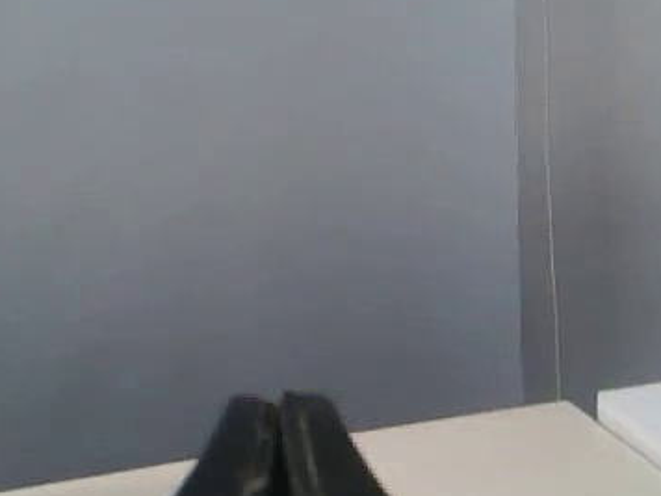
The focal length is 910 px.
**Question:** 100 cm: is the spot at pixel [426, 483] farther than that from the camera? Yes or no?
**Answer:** No

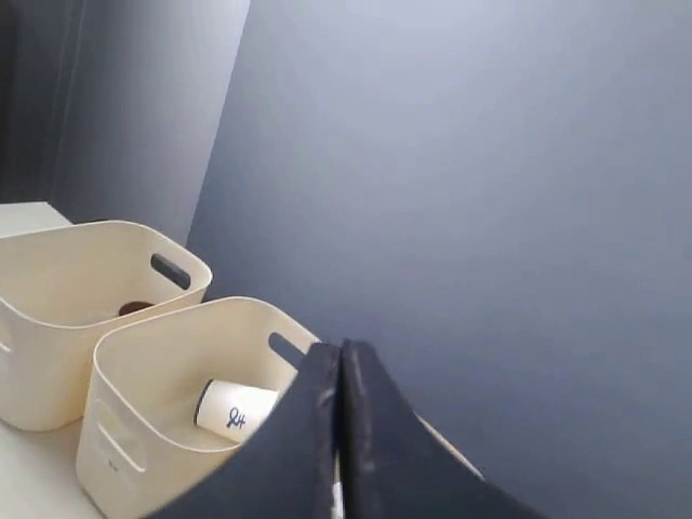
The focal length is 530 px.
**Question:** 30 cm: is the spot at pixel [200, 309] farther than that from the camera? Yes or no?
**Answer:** Yes

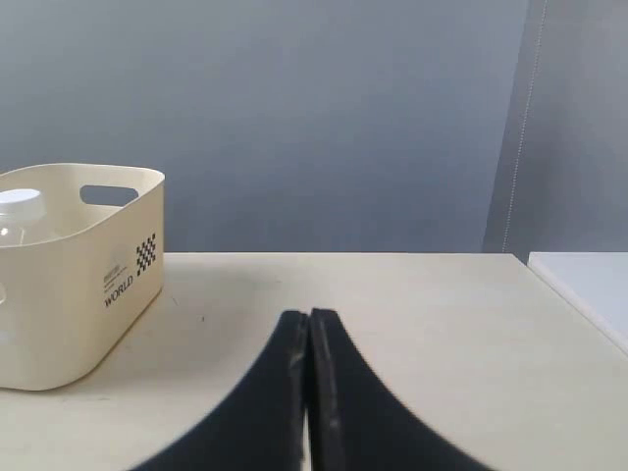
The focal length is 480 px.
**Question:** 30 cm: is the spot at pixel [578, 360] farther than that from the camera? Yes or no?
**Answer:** Yes

